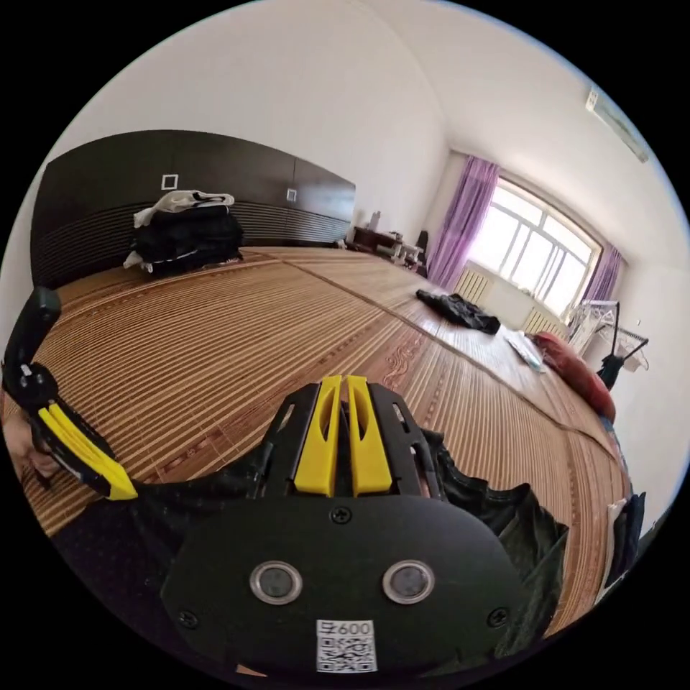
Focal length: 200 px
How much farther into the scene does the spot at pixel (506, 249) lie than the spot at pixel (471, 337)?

2.110 metres

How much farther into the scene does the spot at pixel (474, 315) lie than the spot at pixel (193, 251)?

0.432 metres

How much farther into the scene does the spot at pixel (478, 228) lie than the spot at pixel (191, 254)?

2.257 metres

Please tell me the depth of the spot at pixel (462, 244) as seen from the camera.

3.017 metres

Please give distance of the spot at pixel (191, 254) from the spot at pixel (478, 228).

4.177 metres

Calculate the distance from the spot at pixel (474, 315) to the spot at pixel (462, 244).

3.110 metres

